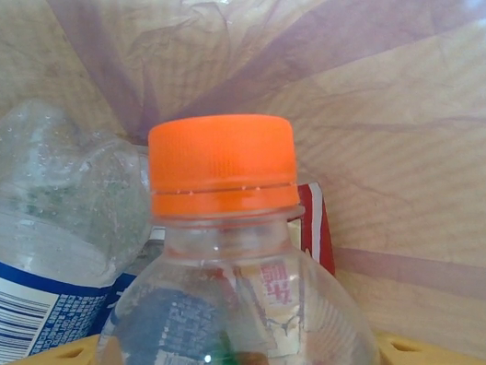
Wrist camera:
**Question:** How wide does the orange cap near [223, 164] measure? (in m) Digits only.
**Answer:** 0.019

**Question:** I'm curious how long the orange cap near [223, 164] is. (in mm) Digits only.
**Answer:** 31

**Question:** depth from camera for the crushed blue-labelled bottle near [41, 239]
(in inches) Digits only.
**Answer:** 4.2

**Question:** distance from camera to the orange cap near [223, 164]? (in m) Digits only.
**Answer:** 0.069

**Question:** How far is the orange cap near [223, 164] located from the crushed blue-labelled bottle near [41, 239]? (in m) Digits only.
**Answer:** 0.070

